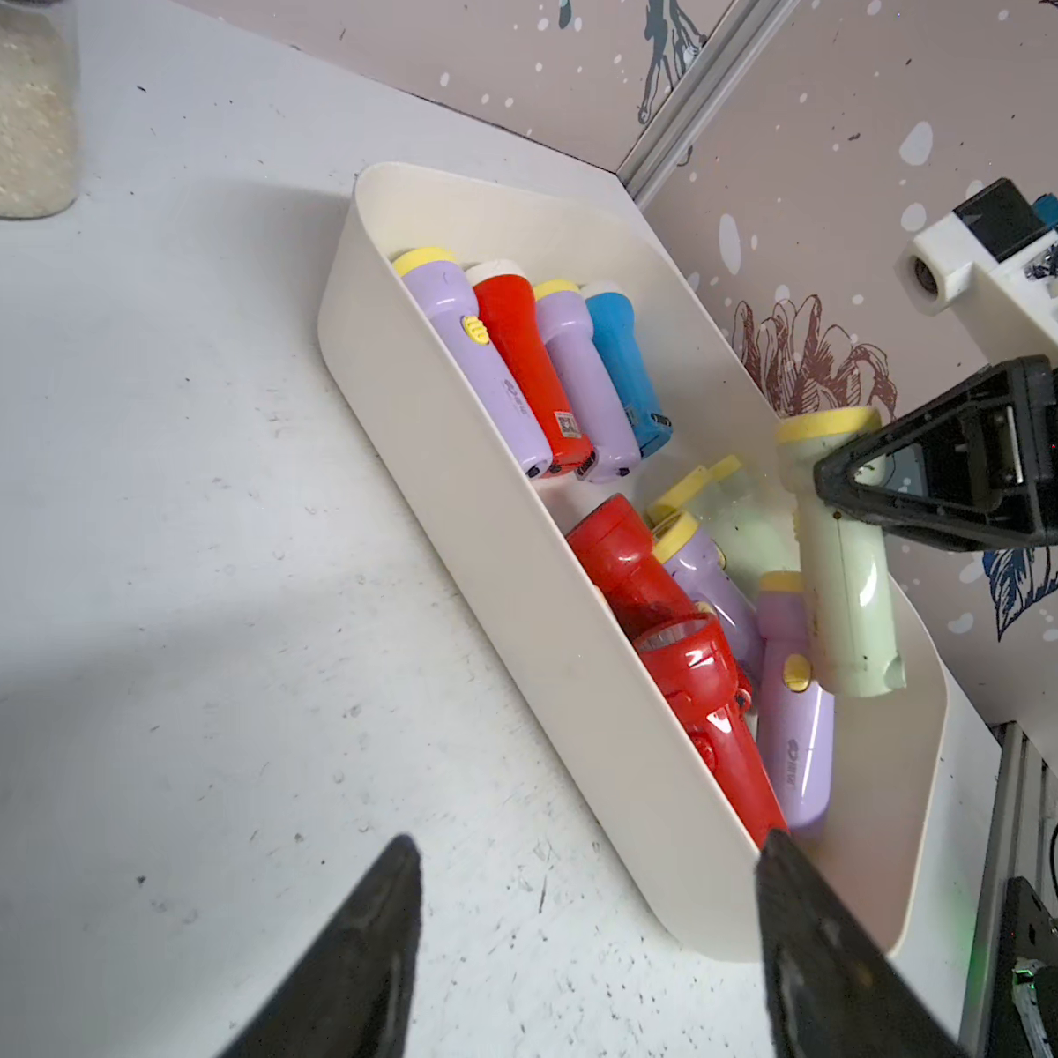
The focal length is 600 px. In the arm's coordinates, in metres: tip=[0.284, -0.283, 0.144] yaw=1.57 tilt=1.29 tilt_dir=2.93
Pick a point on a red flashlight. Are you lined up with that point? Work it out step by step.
Red flashlight: pixel (687, 651)
Spot straight below the gripper: (316, 969)
Offset right in the picture ≈ 0.100 m
Offset up in the picture ≈ 0.102 m
Picture right, in the arm's axes = (cos(yaw), sin(yaw)) = (cos(1.57), sin(1.57)) = (0.001, 1.000)
Picture up, in the arm's axes = (-sin(yaw), cos(yaw)) = (-1.000, 0.001)
Move = offset right × picture right + offset up × picture up = 0.100 × (0.001, 1.000) + 0.102 × (-1.000, 0.001) = (-0.102, 0.100) m
New position = tip + move = (0.284, -0.283) + (-0.102, 0.100) = (0.182, -0.183) m
Distance to move = √((-0.102)² + 0.100²) = 0.143 m
Lined up (within 0.02 m)? 0.143 ≥ 0.02, so no
